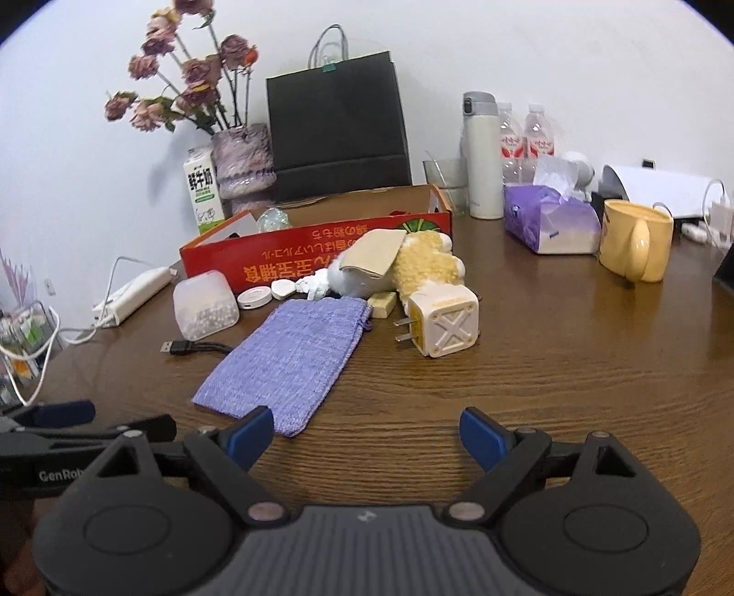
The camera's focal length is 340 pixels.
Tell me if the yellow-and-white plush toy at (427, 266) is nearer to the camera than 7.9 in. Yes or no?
No.
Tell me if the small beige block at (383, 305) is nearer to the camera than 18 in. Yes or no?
Yes.
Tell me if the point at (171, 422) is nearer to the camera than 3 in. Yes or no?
No.
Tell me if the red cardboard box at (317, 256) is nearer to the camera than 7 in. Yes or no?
No.
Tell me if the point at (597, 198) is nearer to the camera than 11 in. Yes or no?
No.
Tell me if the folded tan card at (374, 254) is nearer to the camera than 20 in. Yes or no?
Yes.
